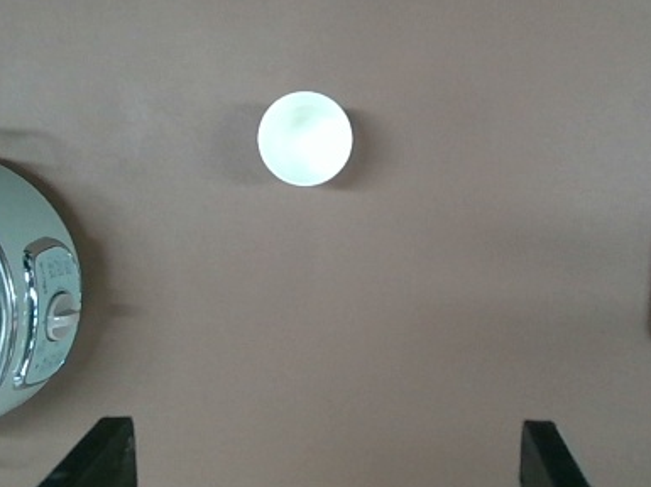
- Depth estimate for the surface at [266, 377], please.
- Close to 0.643m.
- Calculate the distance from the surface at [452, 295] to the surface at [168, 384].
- Around 0.286m, point to point.
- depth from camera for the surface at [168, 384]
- Estimated at 0.648m.
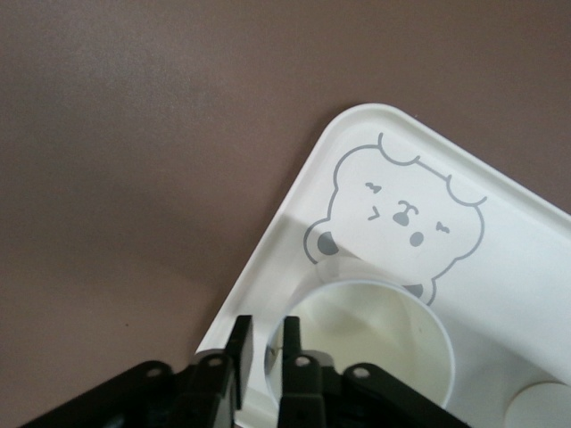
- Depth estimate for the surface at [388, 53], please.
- Close to 0.205m.
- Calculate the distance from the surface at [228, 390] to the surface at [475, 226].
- Around 0.180m, point to point.
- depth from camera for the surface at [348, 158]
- Estimated at 0.211m.
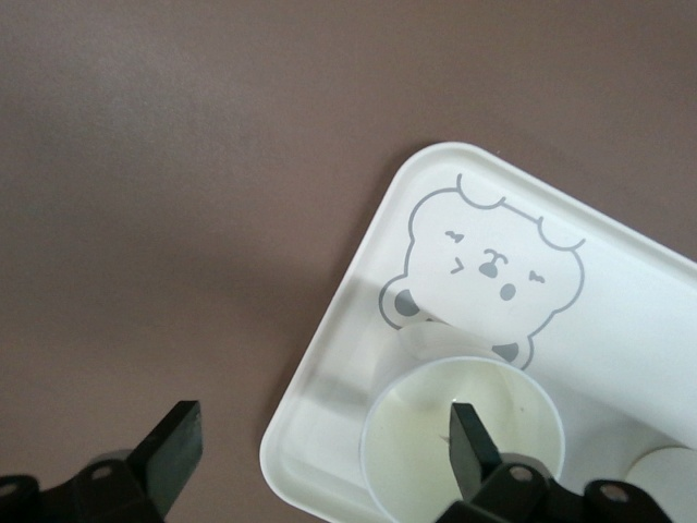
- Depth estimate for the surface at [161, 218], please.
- Close to 0.232m.
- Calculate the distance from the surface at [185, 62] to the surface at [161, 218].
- Around 0.083m, point to point.
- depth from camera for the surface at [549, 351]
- Estimated at 0.237m.
